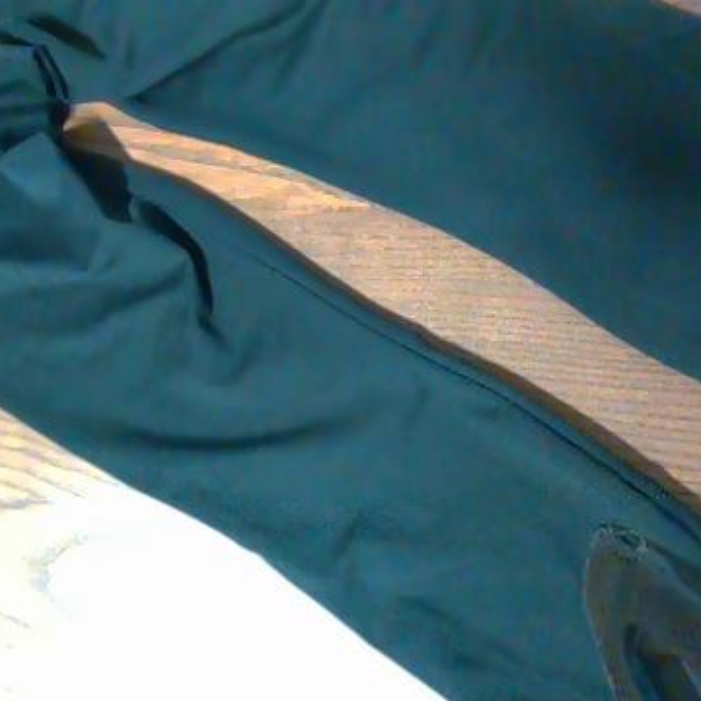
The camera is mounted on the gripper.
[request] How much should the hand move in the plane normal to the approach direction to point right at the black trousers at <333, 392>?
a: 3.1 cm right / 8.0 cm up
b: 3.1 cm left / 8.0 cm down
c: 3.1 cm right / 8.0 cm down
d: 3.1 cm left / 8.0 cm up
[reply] c
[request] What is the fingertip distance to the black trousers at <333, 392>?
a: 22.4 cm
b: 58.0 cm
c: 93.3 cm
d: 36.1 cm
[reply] a
